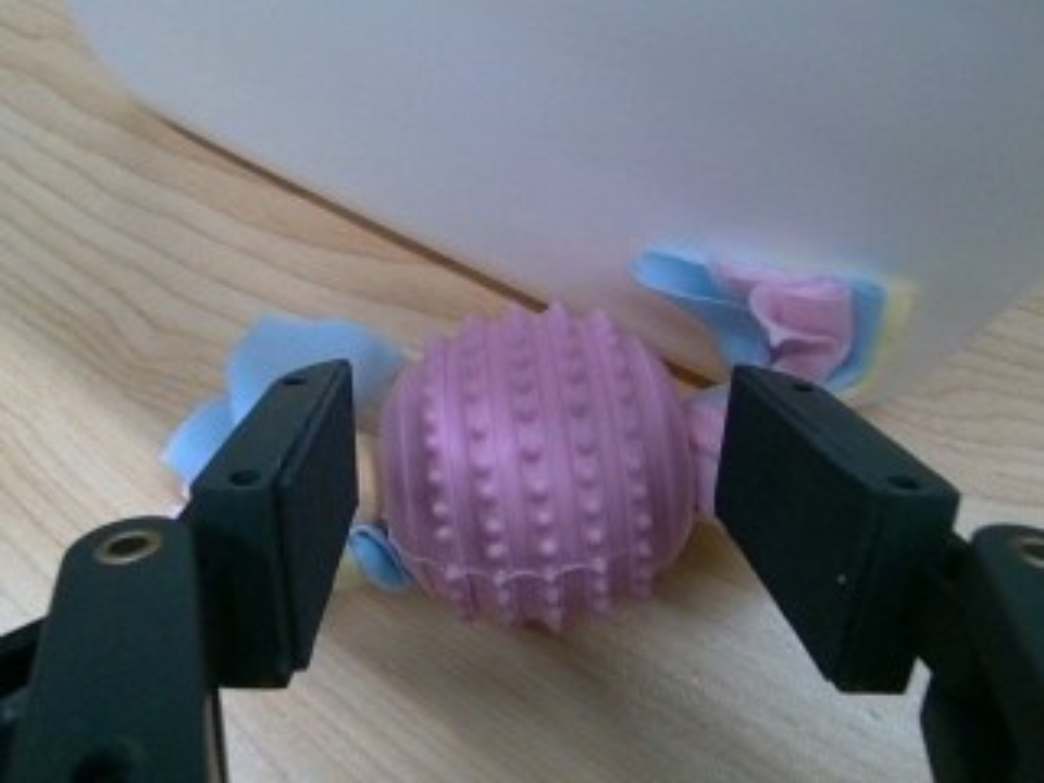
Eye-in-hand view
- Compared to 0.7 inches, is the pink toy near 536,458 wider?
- Yes
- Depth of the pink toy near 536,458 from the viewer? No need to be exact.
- 4 inches
